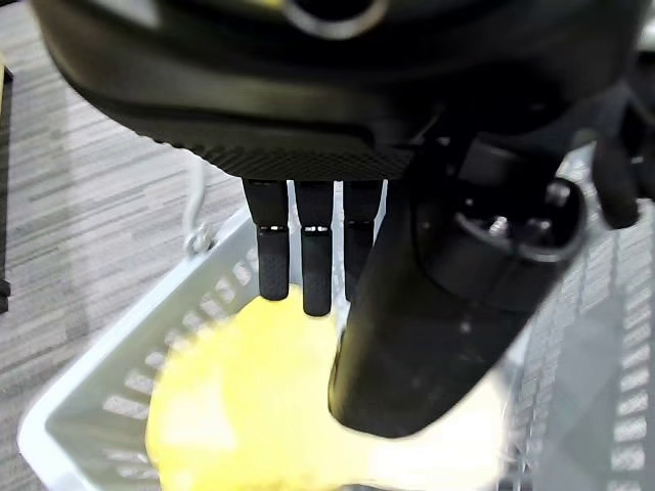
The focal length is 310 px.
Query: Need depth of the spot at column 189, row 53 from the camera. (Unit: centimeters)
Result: ~4.2cm.
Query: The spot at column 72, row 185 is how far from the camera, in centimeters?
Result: ~92.8cm.
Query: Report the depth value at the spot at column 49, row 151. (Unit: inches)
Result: ~39.7in.
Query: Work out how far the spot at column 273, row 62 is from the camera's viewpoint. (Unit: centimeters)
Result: ~4.3cm.
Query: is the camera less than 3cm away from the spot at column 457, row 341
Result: No.
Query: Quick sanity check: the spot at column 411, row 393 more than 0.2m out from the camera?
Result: No.
